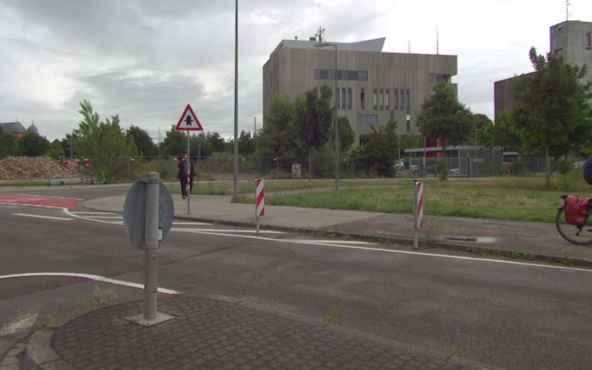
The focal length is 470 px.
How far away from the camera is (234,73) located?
644 inches

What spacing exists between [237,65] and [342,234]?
8353 mm

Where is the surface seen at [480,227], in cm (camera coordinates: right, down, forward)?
(423, 94, 1132)

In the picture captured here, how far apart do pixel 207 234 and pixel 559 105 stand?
20040mm

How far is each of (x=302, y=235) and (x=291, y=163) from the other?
3516 cm

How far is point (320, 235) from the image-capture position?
10.3 m

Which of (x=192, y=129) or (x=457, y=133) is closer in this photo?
(x=192, y=129)

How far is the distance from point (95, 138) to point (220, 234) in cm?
2859

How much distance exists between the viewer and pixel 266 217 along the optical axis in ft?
47.0

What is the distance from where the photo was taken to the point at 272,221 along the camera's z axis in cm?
1305

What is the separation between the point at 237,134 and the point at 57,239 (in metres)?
7.55

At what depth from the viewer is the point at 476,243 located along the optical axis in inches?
367

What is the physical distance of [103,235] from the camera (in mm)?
11307

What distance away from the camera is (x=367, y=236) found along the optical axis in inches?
403

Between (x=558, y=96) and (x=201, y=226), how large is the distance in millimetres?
19455

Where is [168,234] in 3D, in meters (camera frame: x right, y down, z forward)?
(-3.11, 1.16, 11.38)

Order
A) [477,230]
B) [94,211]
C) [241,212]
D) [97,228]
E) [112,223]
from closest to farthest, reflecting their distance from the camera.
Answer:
[477,230] → [97,228] → [112,223] → [241,212] → [94,211]

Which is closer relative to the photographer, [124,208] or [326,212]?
[326,212]

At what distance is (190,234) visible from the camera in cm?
1113

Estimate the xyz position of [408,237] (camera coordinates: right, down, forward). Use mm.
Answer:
(2283, 1036, 9941)

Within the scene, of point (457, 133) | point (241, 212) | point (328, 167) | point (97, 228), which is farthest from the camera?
point (328, 167)

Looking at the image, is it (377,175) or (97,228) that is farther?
(377,175)

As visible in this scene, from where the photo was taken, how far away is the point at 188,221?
1343 centimetres
